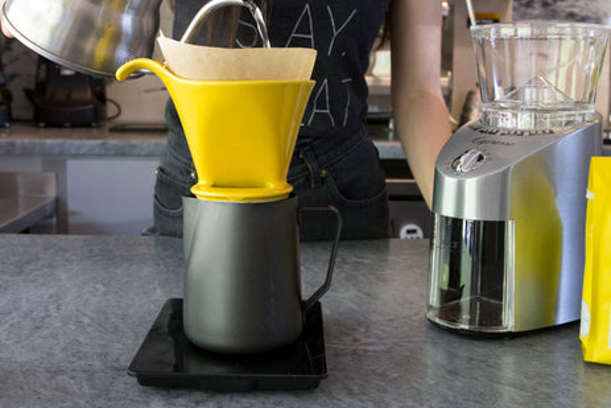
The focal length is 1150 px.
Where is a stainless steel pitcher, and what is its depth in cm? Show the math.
Pixel: (246, 273)
Endpoints: (242, 351), (248, 202)
Apparent size = √((248 - 242)² + (351 - 202)²) = 149 px
Actual size ≈ 12.0 cm
Distance from the camera = focal length · actual size / apparent size = 1150 · 12.0 / 149 = 92.6 cm
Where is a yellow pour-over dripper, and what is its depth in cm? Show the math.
Pixel: (235, 132)
Endpoints: (129, 61), (290, 188)
Apparent size = √((290 - 129)² + (188 - 61)²) = 205 px
Actual size ≈ 16.1 cm
Distance from the camera = focal length · actual size / apparent size = 1150 · 16.1 / 205 = 90.3 cm
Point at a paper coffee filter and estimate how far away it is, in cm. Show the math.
Pixel: (236, 62)
Endpoints: (162, 56), (312, 66)
Apparent size = √((312 - 162)² + (66 - 56)²) = 150 px
Actual size ≈ 11.6 cm
Distance from the camera = focal length · actual size / apparent size = 1150 · 11.6 / 150 = 88.9 cm
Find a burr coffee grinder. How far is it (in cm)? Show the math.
Pixel: (519, 181)
Endpoints: (487, 332), (550, 23)
Apparent size = √((550 - 487)² + (332 - 23)²) = 315 px
Actual size ≈ 28.5 cm
Distance from the camera = focal length · actual size / apparent size = 1150 · 28.5 / 315 = 104.0 cm
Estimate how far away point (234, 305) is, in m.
0.923
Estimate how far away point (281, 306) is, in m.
0.939
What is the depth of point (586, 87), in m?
1.107
